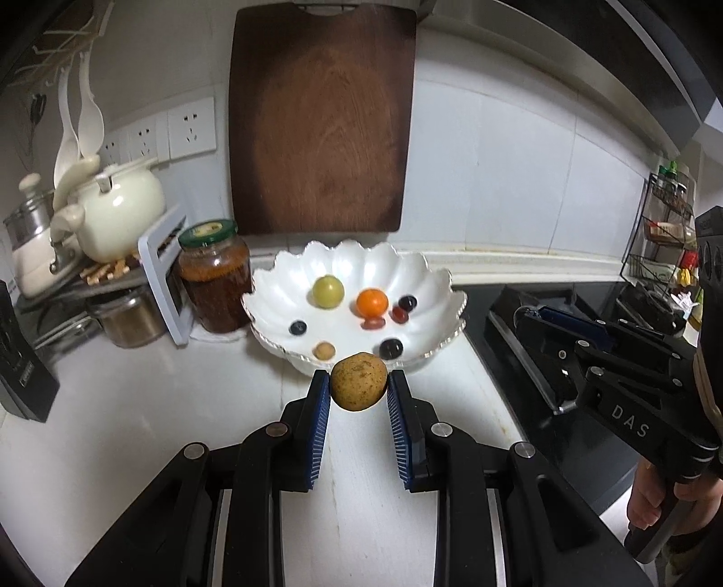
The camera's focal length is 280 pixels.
Range to the surface at (419, 97) (centimetres)? Number only.
34.0
Report the depth value at the surface at (163, 392). Give it in centimetres. Number only.
27.4
At what distance from the camera does the surface at (502, 383) appear (centimetres)? Number only.
30.6
